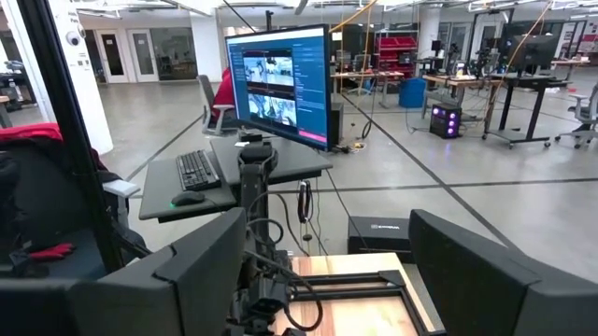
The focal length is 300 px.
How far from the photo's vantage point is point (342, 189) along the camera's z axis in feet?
10.816

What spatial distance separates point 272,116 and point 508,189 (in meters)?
3.088

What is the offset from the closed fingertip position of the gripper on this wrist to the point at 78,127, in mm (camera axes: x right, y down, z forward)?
(-456, -103, 496)

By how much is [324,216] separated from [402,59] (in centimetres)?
450.6

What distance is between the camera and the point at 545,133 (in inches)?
182.65

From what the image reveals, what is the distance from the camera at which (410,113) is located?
20.348 ft

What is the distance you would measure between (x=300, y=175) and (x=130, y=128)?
15.459 ft

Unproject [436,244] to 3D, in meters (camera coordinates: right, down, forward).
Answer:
(0.040, 0.022, 0.087)

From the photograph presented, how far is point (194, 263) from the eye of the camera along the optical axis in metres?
0.067

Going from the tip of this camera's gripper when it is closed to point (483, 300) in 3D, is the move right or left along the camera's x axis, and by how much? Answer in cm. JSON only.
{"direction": "right", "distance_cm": 3.2}

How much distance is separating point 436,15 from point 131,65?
576.2cm

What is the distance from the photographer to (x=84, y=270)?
1343 millimetres

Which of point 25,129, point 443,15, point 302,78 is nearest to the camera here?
point 302,78

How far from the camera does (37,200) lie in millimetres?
1389

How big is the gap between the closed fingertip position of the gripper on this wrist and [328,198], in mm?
3025

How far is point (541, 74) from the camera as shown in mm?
3974

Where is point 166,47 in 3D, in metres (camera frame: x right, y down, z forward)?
(-2.487, -2.296, 5.664)

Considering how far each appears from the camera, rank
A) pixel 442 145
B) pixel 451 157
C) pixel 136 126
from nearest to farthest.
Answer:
pixel 451 157, pixel 442 145, pixel 136 126

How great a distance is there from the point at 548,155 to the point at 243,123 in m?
4.445

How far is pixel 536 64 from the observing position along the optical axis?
3821mm

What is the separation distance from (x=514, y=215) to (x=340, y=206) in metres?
1.605

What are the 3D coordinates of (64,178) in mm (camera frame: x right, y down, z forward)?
(-1189, 49, 1518)

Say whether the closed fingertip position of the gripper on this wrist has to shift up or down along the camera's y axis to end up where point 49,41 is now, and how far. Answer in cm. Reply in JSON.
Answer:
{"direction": "up", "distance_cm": 25.0}

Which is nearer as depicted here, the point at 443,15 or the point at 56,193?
the point at 56,193

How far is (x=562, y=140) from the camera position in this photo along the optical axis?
15.027ft

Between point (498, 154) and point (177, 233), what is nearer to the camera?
point (177, 233)
